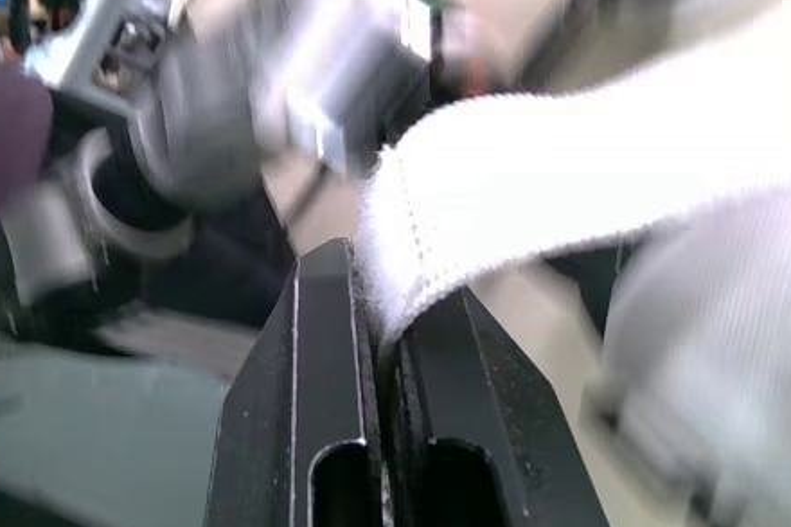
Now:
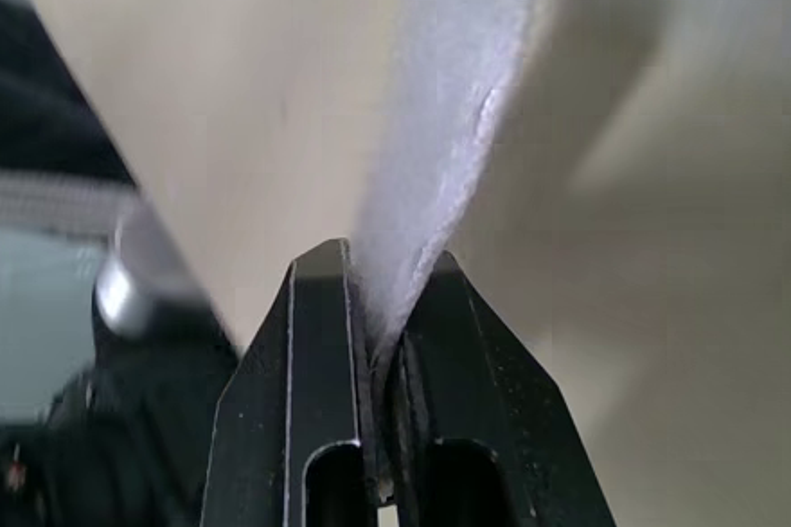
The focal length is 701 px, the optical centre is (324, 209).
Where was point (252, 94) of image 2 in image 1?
hidden
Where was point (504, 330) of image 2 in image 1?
on the gripper
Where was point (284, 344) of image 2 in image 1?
on the gripper
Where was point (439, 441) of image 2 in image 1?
on the gripper
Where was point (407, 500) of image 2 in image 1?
on the gripper
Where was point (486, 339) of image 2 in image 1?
on the gripper
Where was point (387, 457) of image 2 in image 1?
on the gripper
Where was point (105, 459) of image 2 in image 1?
out of view
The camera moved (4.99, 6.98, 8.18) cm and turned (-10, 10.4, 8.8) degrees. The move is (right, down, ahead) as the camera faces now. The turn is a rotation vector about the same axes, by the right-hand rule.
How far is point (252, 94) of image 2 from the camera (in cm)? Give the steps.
Same point in image 1: hidden, so can't triangulate
Depth by eye ≈ 17.3 cm
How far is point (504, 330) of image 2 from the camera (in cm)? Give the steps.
Same point in image 1: it moves with the camera, so can't triangulate
Depth by eye ≈ 7.4 cm
